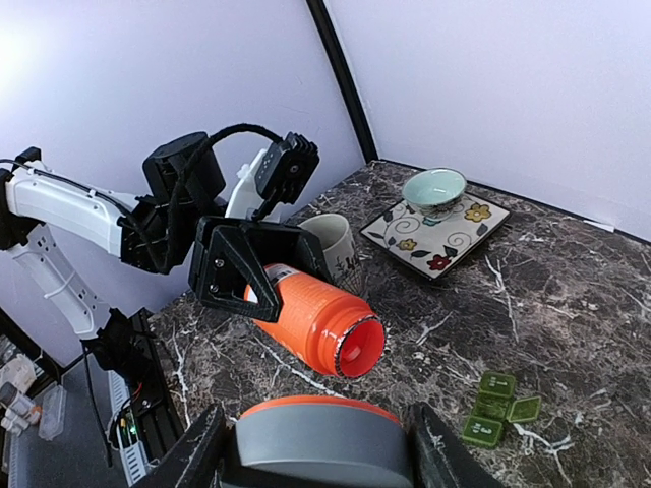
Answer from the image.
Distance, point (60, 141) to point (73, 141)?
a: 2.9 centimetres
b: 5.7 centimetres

a

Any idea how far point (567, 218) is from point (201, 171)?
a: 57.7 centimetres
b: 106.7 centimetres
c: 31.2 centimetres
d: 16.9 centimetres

a

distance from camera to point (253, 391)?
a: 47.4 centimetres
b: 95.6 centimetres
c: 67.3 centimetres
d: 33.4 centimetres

a

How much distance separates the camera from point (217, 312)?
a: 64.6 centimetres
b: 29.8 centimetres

a

